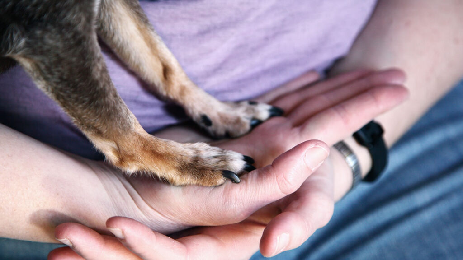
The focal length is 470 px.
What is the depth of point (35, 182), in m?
0.227
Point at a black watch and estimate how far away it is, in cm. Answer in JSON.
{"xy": [373, 148], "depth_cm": 31.4}
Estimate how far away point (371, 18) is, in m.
0.377
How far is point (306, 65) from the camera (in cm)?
35.4
